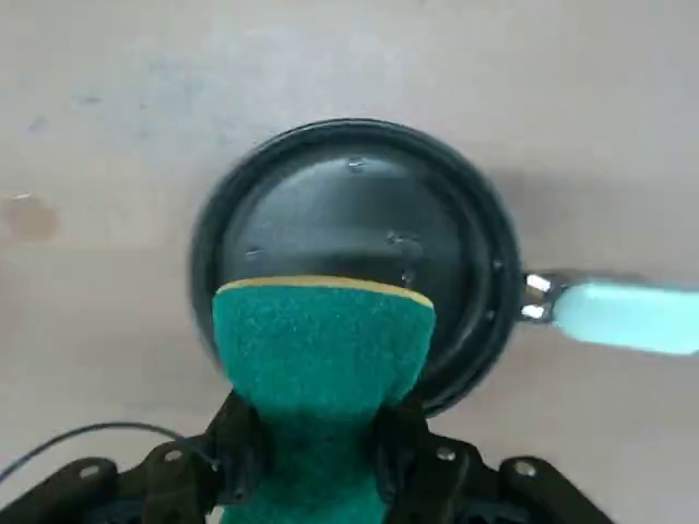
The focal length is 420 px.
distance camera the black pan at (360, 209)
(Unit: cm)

22.2

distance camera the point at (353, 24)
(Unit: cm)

19.8

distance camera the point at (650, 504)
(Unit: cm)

26.6

